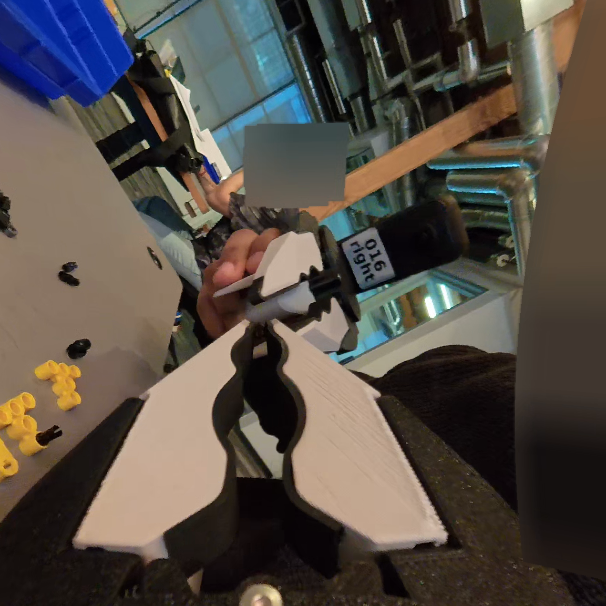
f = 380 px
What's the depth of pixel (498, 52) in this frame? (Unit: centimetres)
304.4 centimetres
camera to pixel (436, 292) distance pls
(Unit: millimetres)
4241 millimetres
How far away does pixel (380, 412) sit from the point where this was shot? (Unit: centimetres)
9.0 centimetres
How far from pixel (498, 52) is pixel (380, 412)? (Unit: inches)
142.3 inches
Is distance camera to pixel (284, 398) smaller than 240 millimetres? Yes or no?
yes
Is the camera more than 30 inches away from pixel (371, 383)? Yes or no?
no
